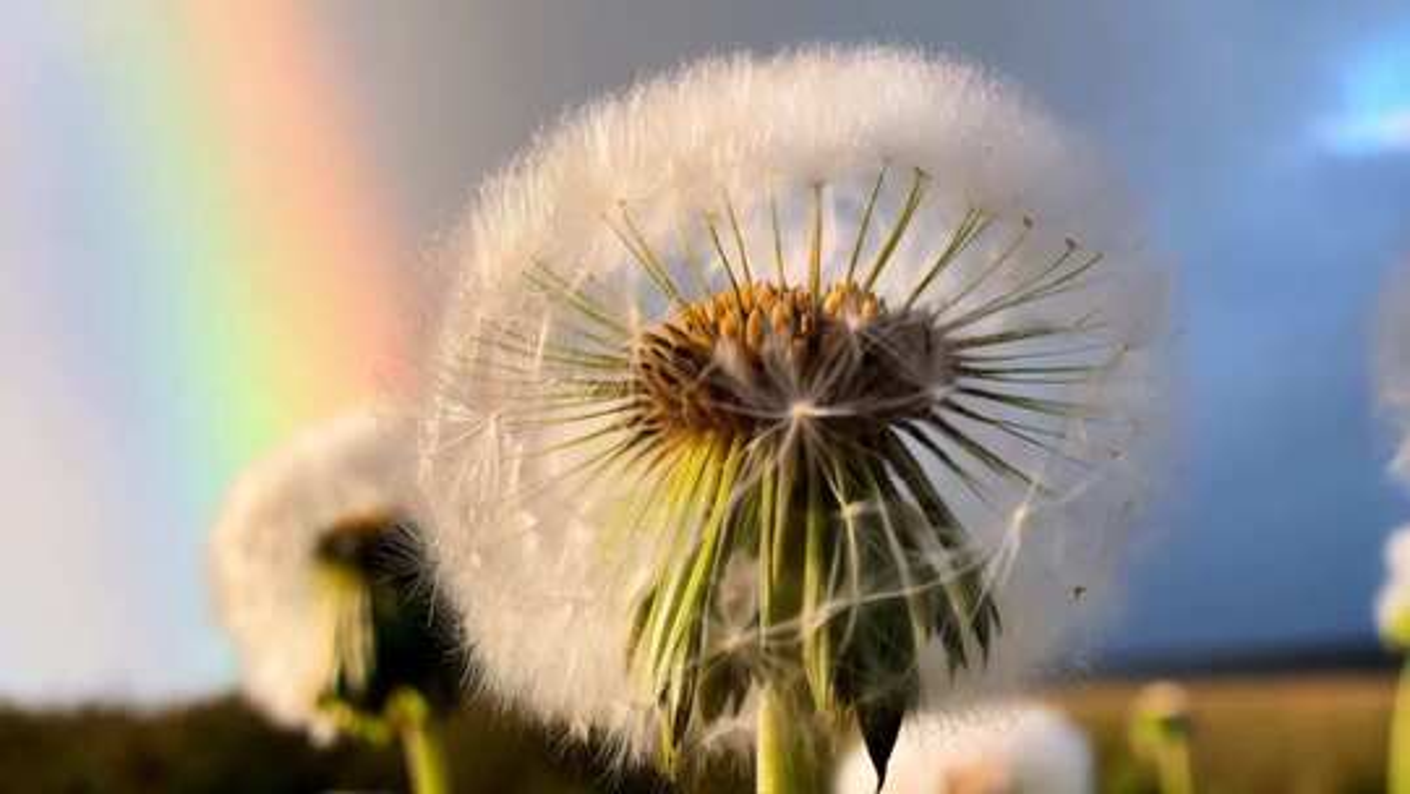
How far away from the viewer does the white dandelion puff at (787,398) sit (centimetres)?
The white dandelion puff at (787,398) sits about 16.9 cm away.
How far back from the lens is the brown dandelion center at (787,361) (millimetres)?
Close to 170 mm.
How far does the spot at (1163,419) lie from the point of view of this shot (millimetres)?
Depth: 177 mm.
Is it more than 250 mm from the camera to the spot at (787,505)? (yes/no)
no
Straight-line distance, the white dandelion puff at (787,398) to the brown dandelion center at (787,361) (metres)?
My estimate is 0.002 m.
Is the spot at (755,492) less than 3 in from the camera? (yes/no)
no
